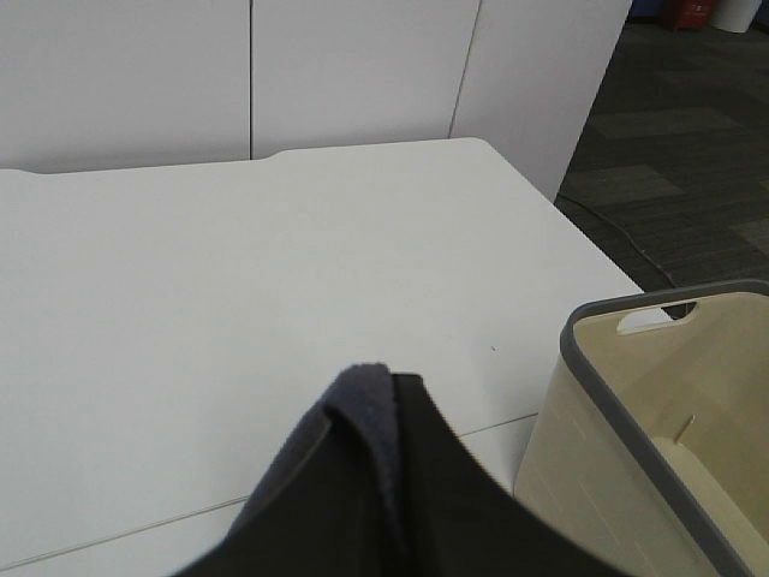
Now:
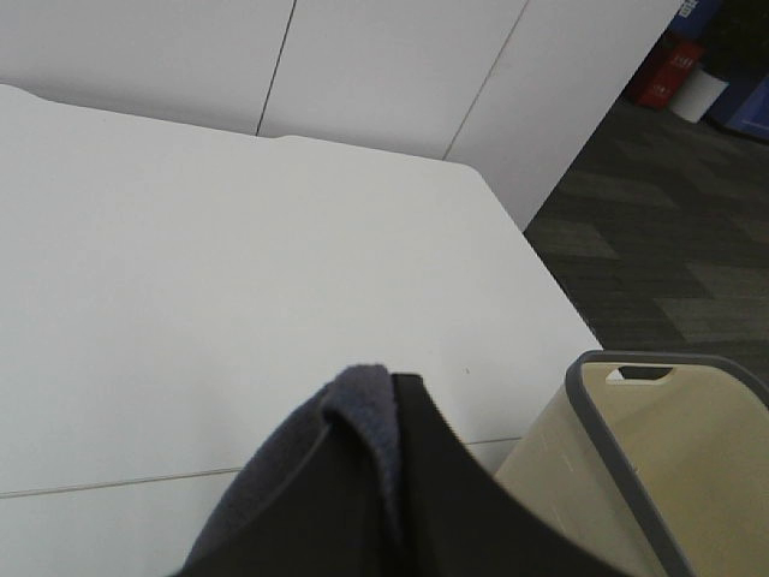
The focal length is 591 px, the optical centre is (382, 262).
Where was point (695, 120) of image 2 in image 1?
[743, 30]
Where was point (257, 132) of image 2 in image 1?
[251, 156]
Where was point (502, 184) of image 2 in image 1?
[520, 147]
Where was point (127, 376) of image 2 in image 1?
[139, 423]
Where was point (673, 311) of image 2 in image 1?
[755, 236]
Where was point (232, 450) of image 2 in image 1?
[249, 477]
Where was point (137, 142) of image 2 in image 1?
[133, 193]
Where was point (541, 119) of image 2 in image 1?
[543, 70]
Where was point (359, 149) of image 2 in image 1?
[357, 148]
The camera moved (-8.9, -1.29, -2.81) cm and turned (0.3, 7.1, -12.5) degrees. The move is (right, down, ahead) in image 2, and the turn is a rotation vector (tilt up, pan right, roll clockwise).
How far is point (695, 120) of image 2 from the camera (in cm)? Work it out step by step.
Match in image 1: (743, 30)
Lens distortion: small
Corrected for the turn = (743, 30) rotated by (-0.3, -7.1, 12.5) degrees = (686, 119)
Disparity in x = 686 - 695 = -9 px, too small to triangulate
Depth: about 483.0 cm
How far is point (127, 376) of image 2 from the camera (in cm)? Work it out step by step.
Match in image 1: (139, 423)
Lens distortion: small
Corrected for the turn = (139, 423) rotated by (-0.3, -7.1, 12.5) degrees = (16, 368)
Disparity in x = 16 - 127 = -111 px
Pixels from centre = 16 - 382 = -366 px
Depth = (focal length * move right - pixels from centre * move ahead) / disparity = (591 * (-8.9) - (-366) * (-2.81)) / (-111) = (-5259.9 - 1028.46) / (-111) = -6288.36 / (-111) = 56.7 cm
